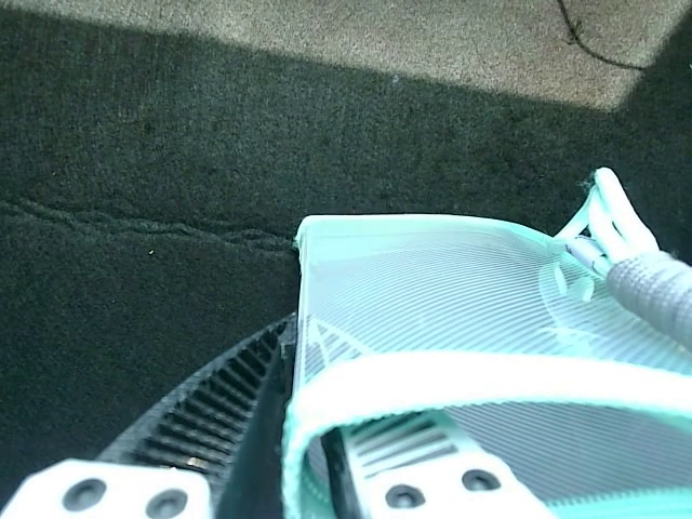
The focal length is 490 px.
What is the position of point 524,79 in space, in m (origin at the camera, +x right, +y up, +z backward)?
(0.103, 0.096, -0.270)

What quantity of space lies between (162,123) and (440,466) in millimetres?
246

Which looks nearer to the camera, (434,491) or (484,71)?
(434,491)

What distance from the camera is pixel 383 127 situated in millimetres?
269

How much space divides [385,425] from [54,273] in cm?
24.0

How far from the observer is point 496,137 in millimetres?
268

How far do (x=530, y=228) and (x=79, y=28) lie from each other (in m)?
0.273

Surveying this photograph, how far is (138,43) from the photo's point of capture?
0.272m

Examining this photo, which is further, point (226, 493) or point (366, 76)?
point (366, 76)

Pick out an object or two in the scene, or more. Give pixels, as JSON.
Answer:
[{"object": "pouch", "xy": [433, 293]}]

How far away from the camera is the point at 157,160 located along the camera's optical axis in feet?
0.882

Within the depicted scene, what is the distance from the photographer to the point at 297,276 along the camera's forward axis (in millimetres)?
266

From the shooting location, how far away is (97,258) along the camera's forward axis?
266mm

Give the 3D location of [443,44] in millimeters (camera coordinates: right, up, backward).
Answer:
(58, 115, -271)

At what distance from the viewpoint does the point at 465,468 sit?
77mm

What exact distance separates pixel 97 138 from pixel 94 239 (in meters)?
0.055

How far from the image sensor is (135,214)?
267 millimetres
